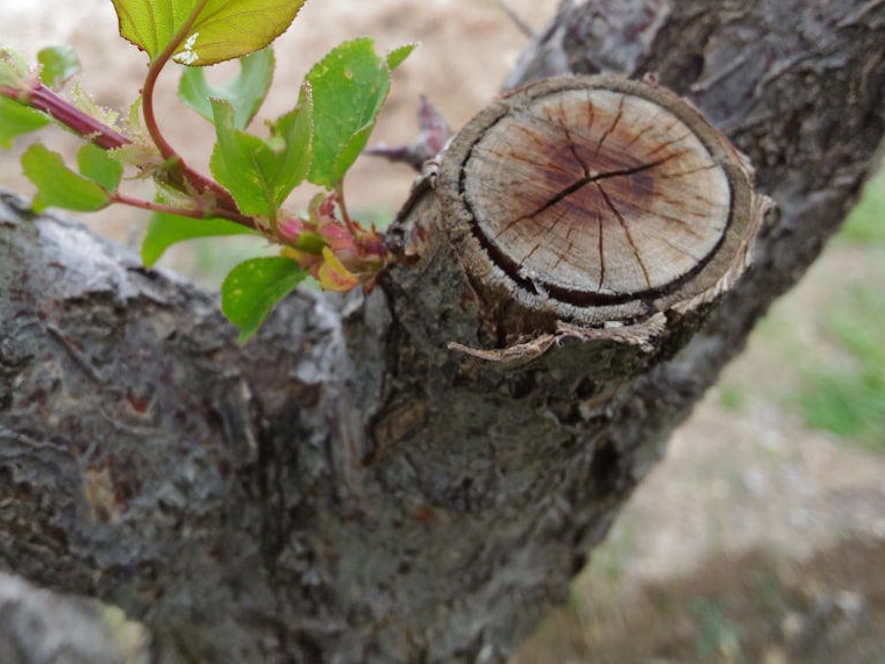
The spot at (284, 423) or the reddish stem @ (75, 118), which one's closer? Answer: reddish stem @ (75, 118)
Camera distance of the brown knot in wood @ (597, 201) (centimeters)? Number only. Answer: 19.0
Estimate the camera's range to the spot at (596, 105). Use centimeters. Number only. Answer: 20.0
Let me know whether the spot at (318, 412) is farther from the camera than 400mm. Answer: No.
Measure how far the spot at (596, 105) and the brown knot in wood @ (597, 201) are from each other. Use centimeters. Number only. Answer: 2.0
